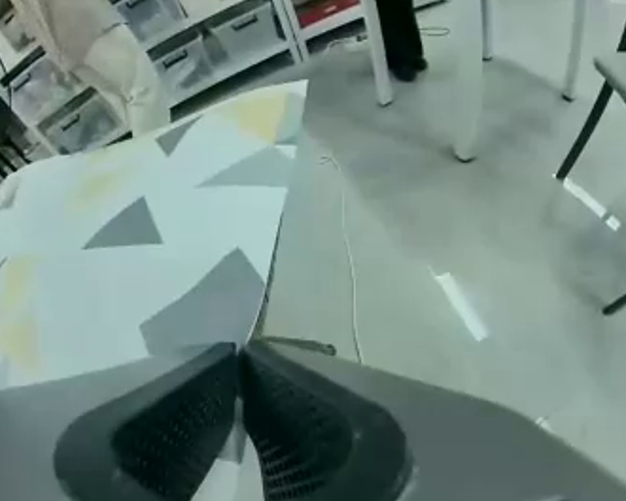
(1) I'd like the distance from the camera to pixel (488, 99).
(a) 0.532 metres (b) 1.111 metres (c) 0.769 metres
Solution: (b) 1.111 metres
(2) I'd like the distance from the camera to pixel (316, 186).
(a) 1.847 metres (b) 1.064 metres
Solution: (b) 1.064 metres
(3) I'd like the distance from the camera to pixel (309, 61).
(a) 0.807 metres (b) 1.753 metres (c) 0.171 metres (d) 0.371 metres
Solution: (b) 1.753 metres
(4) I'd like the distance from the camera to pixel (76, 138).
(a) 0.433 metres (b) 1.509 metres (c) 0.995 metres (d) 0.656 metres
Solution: (b) 1.509 metres
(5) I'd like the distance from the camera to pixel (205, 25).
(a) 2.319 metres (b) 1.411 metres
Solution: (b) 1.411 metres
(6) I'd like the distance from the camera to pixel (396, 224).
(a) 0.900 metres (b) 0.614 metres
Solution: (a) 0.900 metres
